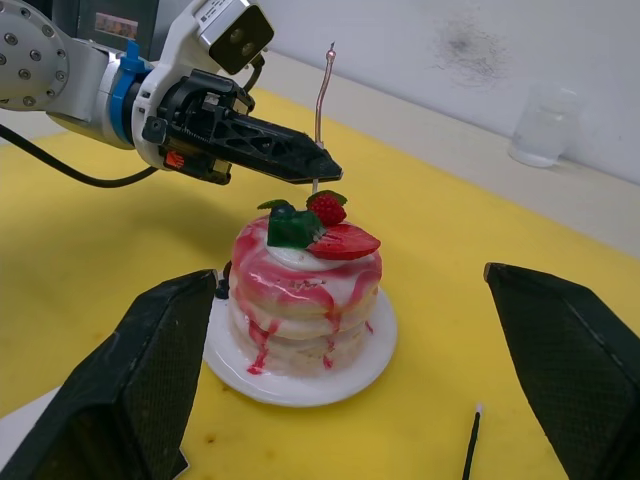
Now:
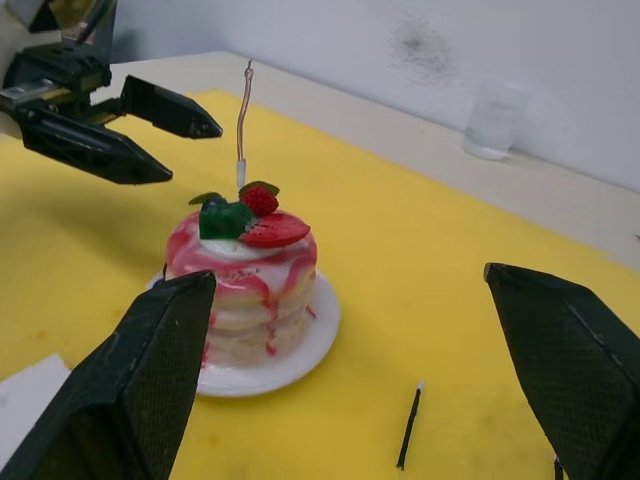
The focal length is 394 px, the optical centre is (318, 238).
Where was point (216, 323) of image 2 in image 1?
[277, 331]
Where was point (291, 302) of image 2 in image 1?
[353, 316]
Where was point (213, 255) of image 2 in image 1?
[279, 263]
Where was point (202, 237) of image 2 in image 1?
[269, 244]
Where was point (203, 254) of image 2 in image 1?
[269, 261]
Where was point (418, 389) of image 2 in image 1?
[477, 412]
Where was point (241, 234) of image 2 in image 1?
[309, 244]
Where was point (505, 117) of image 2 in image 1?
[557, 124]
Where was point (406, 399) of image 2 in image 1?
[464, 422]
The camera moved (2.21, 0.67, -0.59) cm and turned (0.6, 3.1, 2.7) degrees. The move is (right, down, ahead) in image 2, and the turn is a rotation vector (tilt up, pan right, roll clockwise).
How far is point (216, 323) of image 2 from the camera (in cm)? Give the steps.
Match in image 1: (277, 331)
Lens distortion: small
Without the rotation = (277, 331) rotated by (-0.6, -3.1, -2.7) degrees = (260, 338)
Shift in x = 260 - 216 = 44 px
Pixels from centre = 260 - 318 = -58 px
Depth = (focal length * move right - pixels from centre * move ahead) / shift = (394 * 2.21 - (-58) * (-0.59)) / 44 = (870.74 - 34.22) / 44 = 836.52 / 44 = 19.0 cm
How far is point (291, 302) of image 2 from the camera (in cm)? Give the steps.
Match in image 1: (353, 316)
Lens distortion: small
Without the rotation = (353, 316) rotated by (-0.6, -3.1, -2.7) degrees = (335, 319)
Shift in x = 335 - 291 = 44 px
Pixels from centre = 335 - 318 = 17 px
Depth = (focal length * move right - pixels from centre * move ahead) / shift = (394 * 2.21 - 17 * (-0.59)) / 44 = (870.74 - (-10.03)) / 44 = 880.77 / 44 = 20.0 cm
